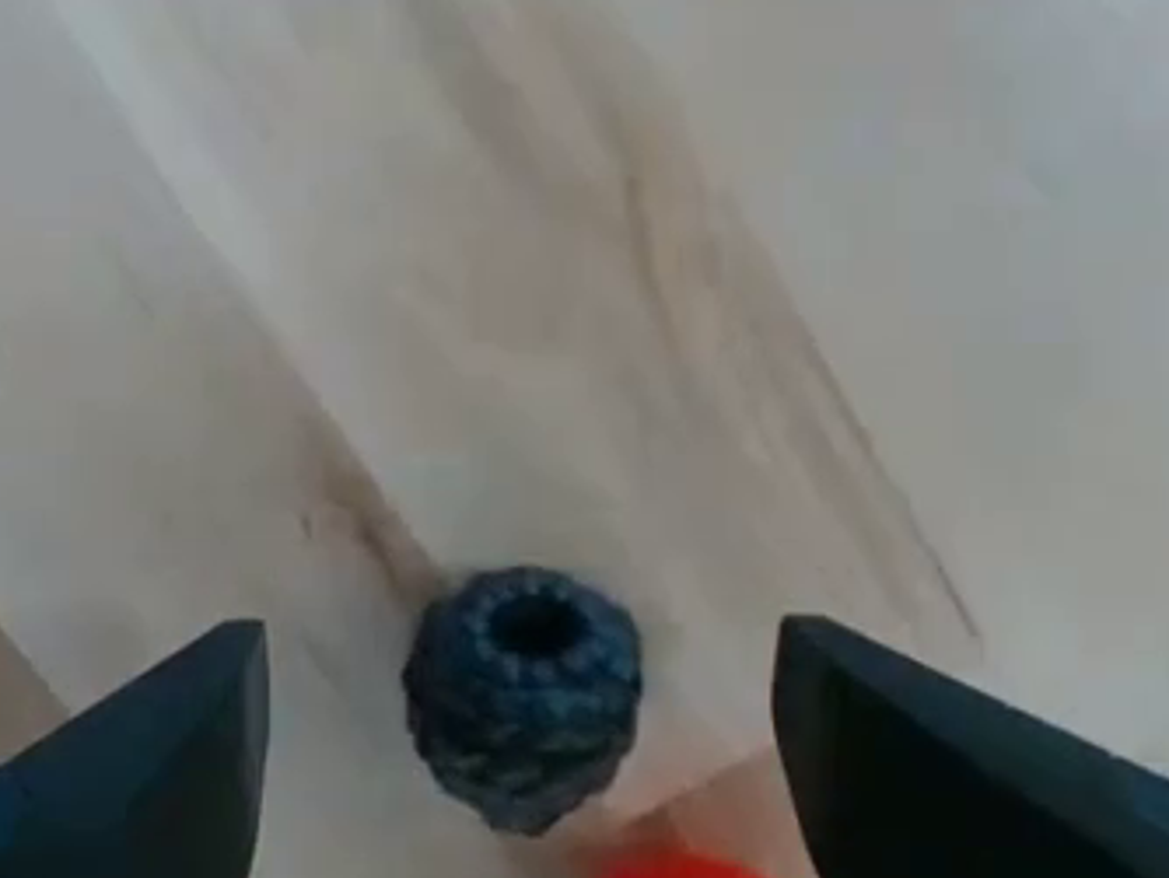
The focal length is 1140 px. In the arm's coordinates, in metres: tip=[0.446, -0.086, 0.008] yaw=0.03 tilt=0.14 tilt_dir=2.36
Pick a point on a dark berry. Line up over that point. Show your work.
Dark berry: at (519, 697)
Where the gripper would land: (532, 670)
Gap right in the picture ≈ -0.001 m
Gap up in the picture ≈ -0.002 m
Picture right, in the arm's axes = (cos(yaw), sin(yaw)) = (cos(0.03), sin(0.03)) = (1.000, 0.030)
Picture up, in the arm's axes = (-sin(yaw), cos(yaw)) = (-0.030, 1.000)
Move = gap right × picture right + gap up × picture up = -0.001 × (1.000, 0.030) + (-0.002) × (-0.030, 1.000) = (-0.001, -0.002) m
Target = tip + move = (0.446, -0.086) + (-0.001, -0.002) = (0.445, -0.088) m
Distance to move = √((-0.001)² + (-0.002)²) = 0.002 m
Lined up before moving (within 0.02 m)? 0.002 < 0.02, so yes
